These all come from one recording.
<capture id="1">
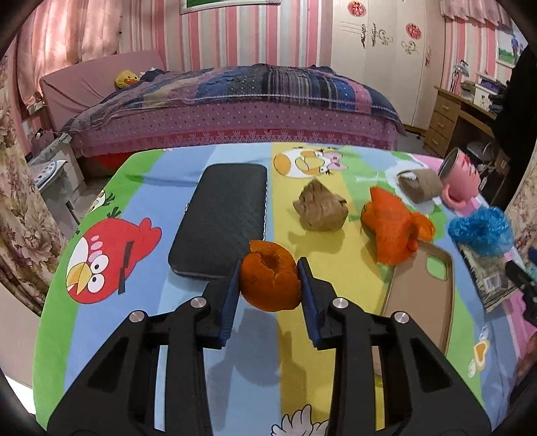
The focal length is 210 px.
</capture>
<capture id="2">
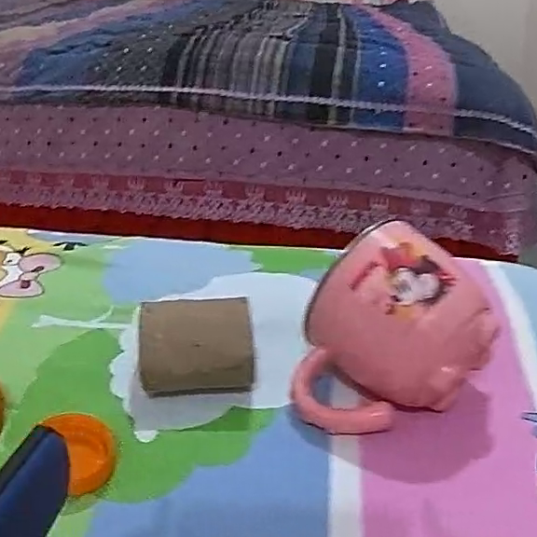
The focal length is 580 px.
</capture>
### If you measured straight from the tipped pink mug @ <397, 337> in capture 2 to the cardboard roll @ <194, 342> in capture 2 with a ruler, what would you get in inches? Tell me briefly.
Best guess: 3.7 inches.

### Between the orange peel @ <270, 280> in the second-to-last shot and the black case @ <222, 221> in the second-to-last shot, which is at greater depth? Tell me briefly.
I think the black case.

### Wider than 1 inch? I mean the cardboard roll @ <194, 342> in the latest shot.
yes

